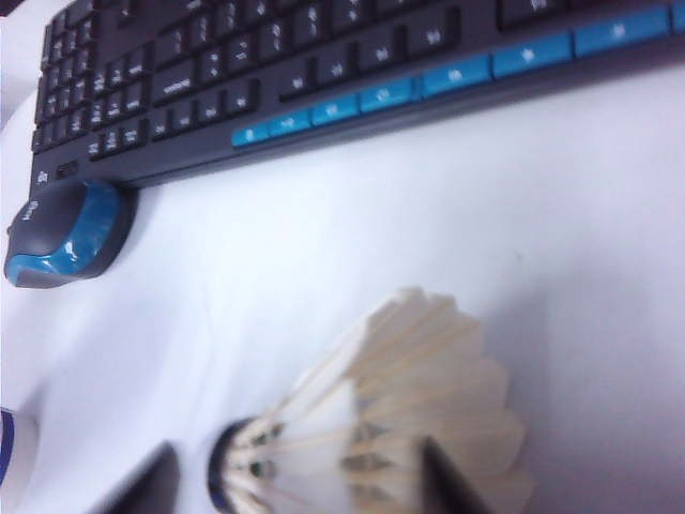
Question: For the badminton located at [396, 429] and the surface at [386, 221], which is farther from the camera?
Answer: the surface at [386, 221]

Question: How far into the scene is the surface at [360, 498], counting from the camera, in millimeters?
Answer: 83 millimeters

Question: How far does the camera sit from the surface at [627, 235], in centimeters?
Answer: 11.9 centimeters

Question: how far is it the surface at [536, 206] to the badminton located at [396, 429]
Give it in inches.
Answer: 3.1 inches

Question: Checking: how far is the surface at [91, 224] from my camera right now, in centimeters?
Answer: 24.2 centimeters

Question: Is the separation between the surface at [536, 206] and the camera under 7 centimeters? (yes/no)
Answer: no

